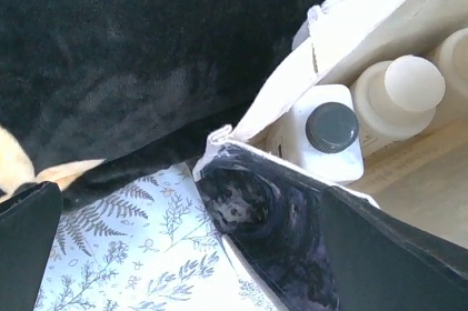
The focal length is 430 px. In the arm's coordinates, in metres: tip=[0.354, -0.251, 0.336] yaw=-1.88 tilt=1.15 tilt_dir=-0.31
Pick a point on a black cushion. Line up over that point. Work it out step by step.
Black cushion: at (59, 11)
Where the gripper would land: (190, 238)
Offset right in the image ≈ -0.084 m
Offset up in the image ≈ 0.134 m
Image right, in the arm's axes = (cos(yaw), sin(yaw)) = (cos(-1.88), sin(-1.88)) = (-0.304, -0.953)
Image up, in the arm's axes = (-sin(yaw), cos(yaw)) = (0.953, -0.304)
Move = offset right · image right + offset up · image up = -0.084 · (-0.304, -0.953) + 0.134 · (0.953, -0.304) = (0.153, 0.039) m
Target = tip + move = (0.354, -0.251) + (0.153, 0.039) = (0.507, -0.212) m
Length of the move = √(0.153² + 0.039²) = 0.158 m
Already lined up (within 0.02 m)? 0.158 ≥ 0.02, so no
